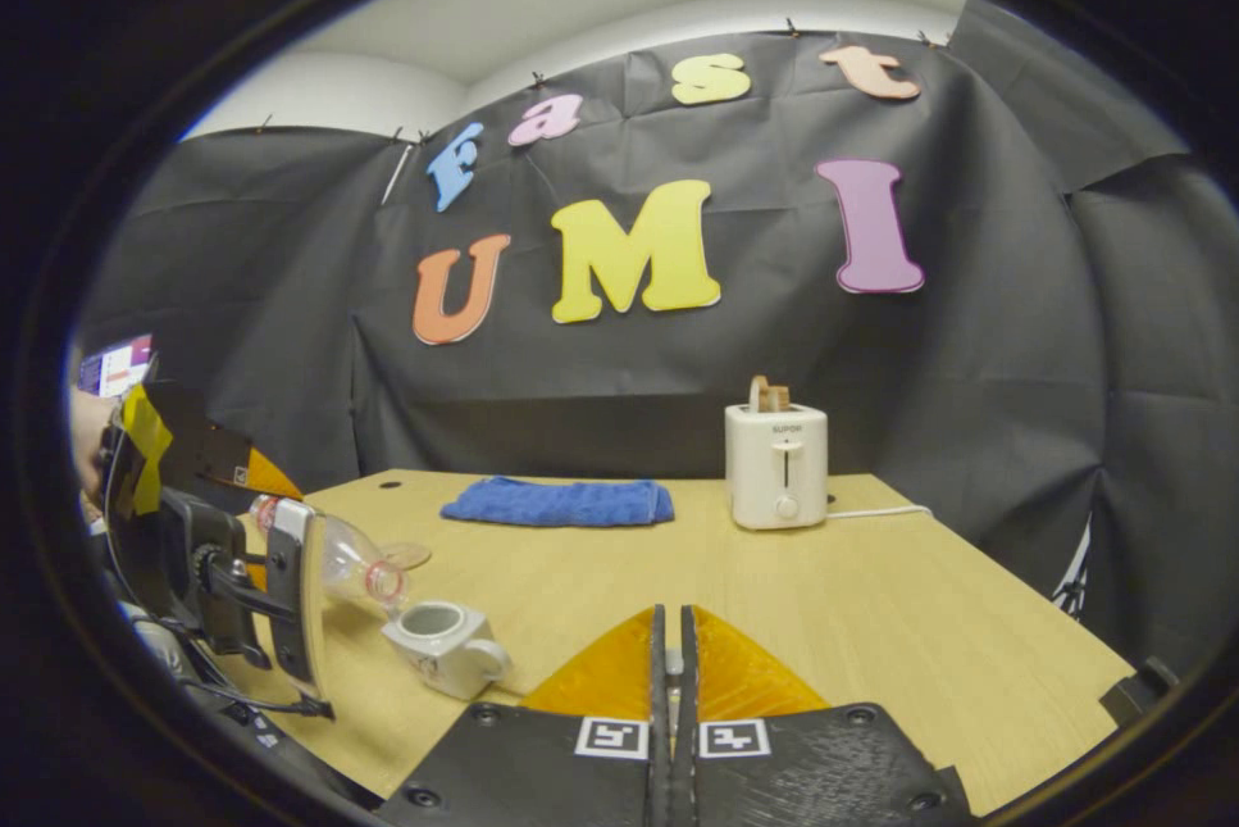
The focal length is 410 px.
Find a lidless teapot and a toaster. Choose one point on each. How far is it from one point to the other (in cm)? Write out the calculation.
Lidless teapot: at (438, 643), depth: about 16.3 cm
Toaster: at (775, 466), depth: about 46.8 cm
Gap in the image plane: about 25.7 cm
Depth gap = 46.8 - 16.3 = 30.5 cm
Total distance = sqrt(gap in the image plane^2 + depth gap^2) = sqrt(25.7^2 + 30.5^2) = 39.9 cm
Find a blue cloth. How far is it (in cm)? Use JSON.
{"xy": [557, 501], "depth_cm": 57.1}
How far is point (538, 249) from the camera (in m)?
0.780
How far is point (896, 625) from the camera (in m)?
0.244
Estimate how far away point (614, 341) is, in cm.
74.5
